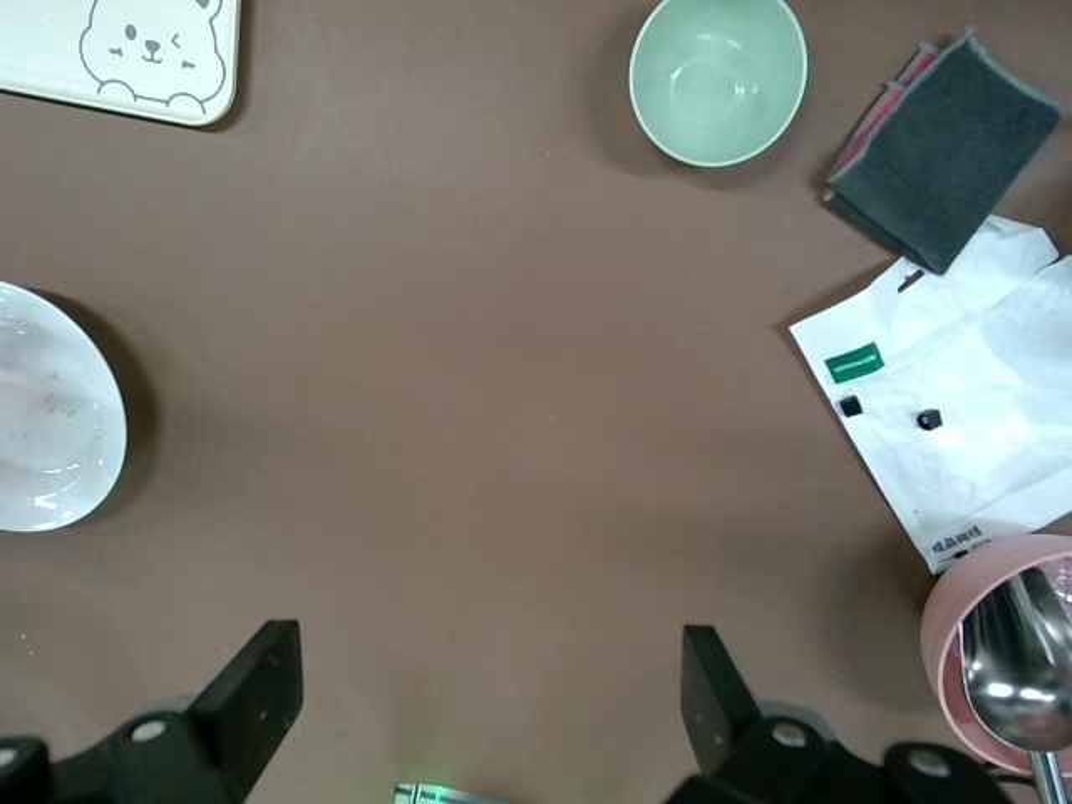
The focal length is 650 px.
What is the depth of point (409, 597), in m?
0.610
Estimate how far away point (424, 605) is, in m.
0.611
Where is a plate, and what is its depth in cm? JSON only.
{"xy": [61, 402], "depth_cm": 57.1}
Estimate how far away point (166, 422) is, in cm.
58.2
